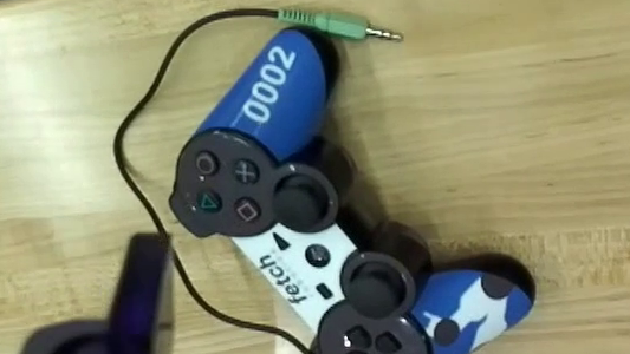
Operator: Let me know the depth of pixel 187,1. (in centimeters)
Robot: Around 37.2 centimeters.
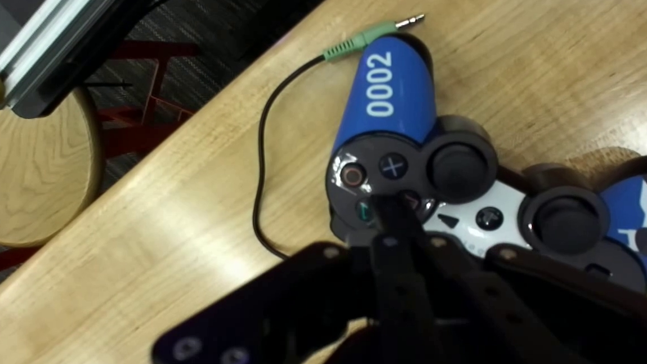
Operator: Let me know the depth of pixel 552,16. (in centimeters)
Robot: Around 18.8 centimeters.
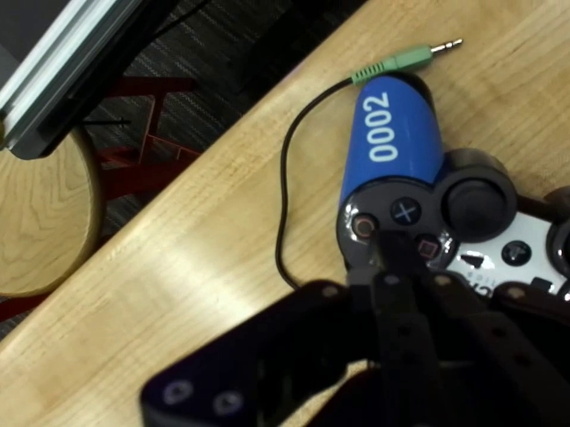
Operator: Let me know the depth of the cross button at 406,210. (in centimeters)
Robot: Around 15.6 centimeters.
